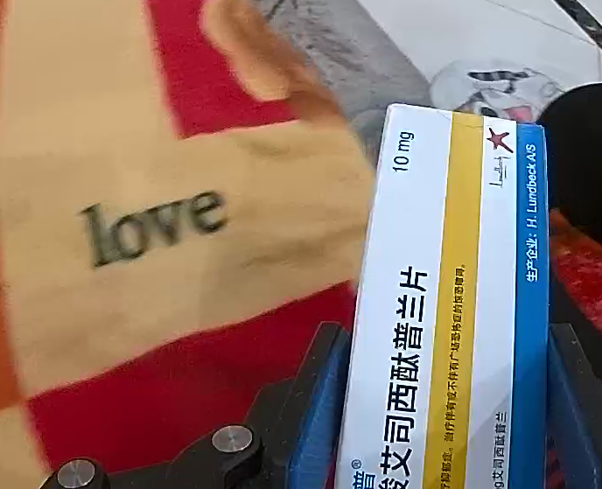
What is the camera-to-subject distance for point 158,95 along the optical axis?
0.743 ft

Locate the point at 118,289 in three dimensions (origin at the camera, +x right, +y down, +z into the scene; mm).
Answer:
(-66, 16, 185)

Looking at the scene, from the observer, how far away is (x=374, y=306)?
110 millimetres

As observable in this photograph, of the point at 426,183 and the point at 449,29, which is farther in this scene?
the point at 449,29

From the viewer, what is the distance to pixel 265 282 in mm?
191

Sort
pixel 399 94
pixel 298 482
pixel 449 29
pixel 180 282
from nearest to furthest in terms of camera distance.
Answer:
pixel 298 482
pixel 180 282
pixel 399 94
pixel 449 29

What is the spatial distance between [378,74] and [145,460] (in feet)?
2.857

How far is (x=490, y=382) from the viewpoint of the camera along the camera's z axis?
10.1 cm

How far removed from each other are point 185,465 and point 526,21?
49.00 inches

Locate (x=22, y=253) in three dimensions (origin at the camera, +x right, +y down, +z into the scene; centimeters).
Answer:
(-10.8, 0.5, 18.7)

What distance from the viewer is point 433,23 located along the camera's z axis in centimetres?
102.4

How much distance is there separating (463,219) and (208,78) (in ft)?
0.519

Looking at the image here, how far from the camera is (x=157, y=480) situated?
80 millimetres

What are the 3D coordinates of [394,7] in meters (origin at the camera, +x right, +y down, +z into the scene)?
(0.176, -0.492, 1.035)

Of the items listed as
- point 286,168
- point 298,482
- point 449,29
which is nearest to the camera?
point 298,482

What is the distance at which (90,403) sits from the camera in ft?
0.541

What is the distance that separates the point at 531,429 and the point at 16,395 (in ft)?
0.527

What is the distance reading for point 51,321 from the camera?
177 mm

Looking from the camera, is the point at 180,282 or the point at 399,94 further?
the point at 399,94

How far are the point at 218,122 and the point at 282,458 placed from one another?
170 millimetres

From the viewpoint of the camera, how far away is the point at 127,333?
0.583 feet

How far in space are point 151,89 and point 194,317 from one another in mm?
107

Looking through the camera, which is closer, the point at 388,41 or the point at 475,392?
the point at 475,392
